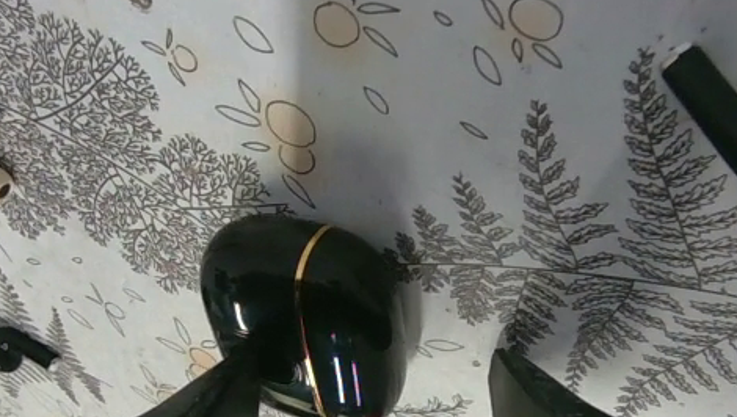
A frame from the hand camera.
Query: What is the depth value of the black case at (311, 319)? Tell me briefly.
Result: 0.132m from the camera.
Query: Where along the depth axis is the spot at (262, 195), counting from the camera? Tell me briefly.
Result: Roughly 0.150m from the viewpoint.
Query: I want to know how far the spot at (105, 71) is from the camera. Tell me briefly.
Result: 0.148m or so.
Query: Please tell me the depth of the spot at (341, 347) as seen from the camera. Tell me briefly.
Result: Its depth is about 0.133m.
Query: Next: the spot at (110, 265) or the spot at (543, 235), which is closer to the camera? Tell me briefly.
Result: The closer one is the spot at (543, 235).
